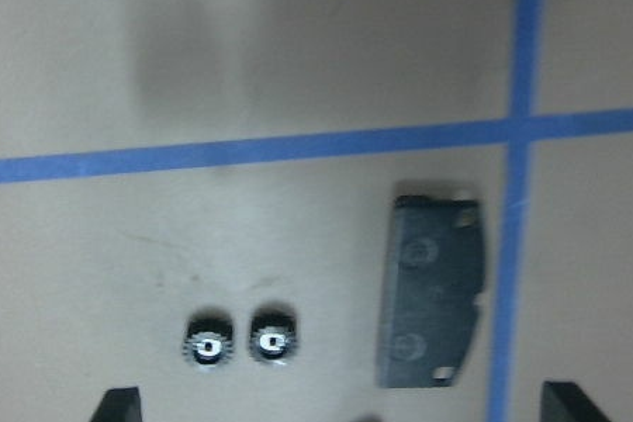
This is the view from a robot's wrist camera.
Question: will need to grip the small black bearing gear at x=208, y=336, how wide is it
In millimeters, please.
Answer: 21 mm

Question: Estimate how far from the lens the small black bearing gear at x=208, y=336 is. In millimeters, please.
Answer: 280 mm

